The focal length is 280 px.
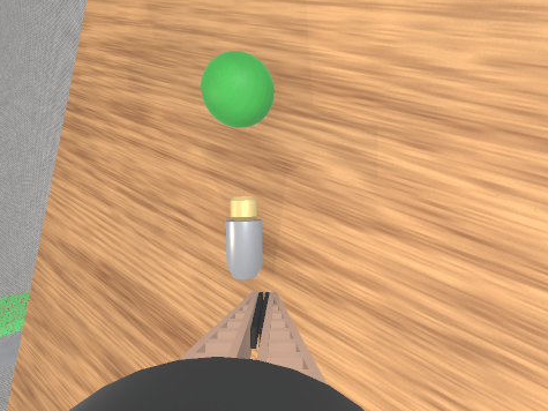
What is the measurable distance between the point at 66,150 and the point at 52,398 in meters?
0.241

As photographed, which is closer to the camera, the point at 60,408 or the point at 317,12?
the point at 317,12

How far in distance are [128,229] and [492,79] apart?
0.253m

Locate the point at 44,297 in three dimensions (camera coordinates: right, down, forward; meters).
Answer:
(-0.227, 0.091, 0.297)

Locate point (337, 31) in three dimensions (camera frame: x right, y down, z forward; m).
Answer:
(0.035, -0.094, 0.148)

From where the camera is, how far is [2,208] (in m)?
1.961

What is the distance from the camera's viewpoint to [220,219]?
189 mm

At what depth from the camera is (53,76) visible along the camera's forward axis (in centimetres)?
164.9

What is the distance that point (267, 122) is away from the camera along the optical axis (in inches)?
6.71

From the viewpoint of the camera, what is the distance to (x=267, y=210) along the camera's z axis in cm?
17.2

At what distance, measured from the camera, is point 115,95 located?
23.9 centimetres

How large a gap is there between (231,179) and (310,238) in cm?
6.5

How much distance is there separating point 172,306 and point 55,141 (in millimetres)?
1884

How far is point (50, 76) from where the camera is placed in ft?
5.466

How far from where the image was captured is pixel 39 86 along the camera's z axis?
1721mm
